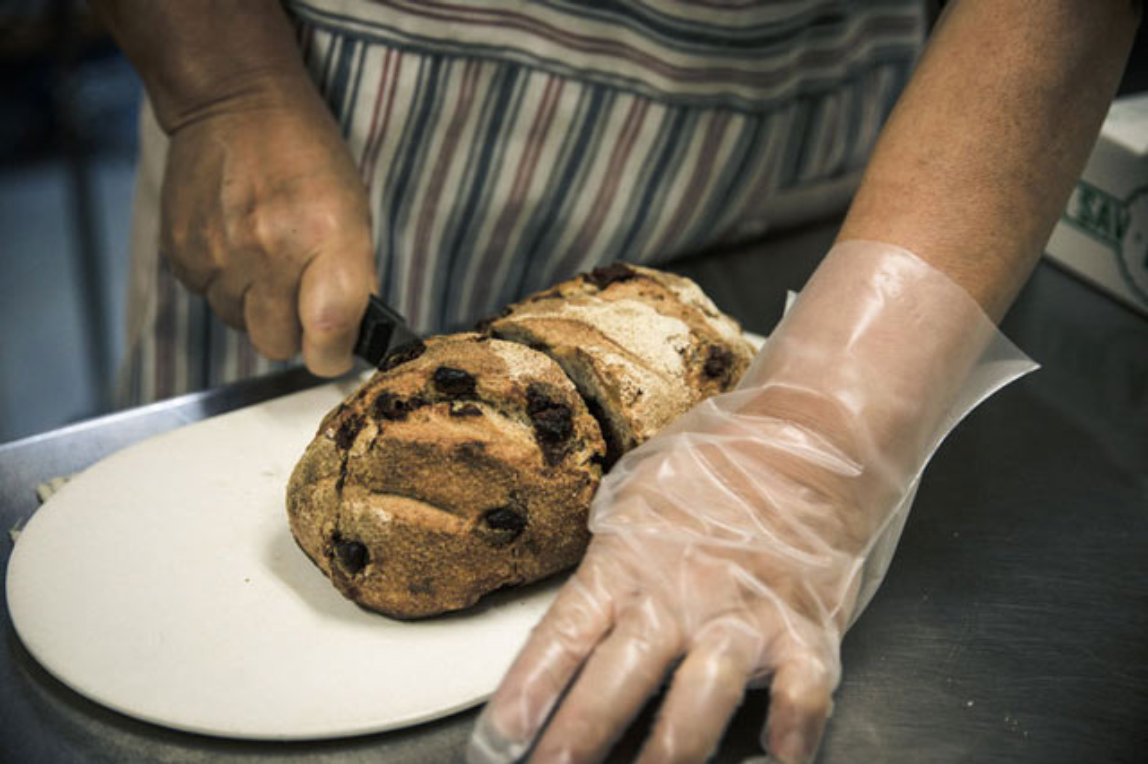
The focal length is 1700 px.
the bread loaf span across (centimetres): 11
